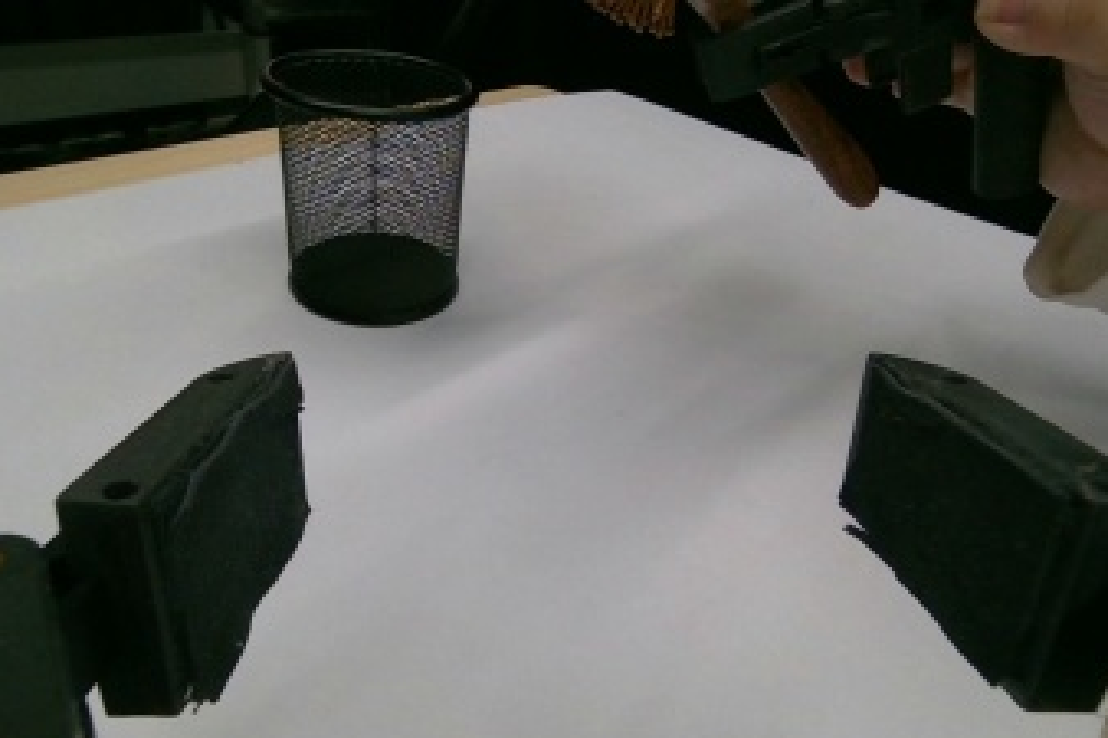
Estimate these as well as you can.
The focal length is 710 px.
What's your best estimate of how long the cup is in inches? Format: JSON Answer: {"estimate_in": 5.0}
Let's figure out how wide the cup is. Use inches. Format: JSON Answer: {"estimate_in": 2.9}
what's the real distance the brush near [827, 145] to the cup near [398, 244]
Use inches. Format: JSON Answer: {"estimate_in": 7.1}
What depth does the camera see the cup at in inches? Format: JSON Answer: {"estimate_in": 12.1}
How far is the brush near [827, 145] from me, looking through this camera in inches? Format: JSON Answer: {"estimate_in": 11.0}
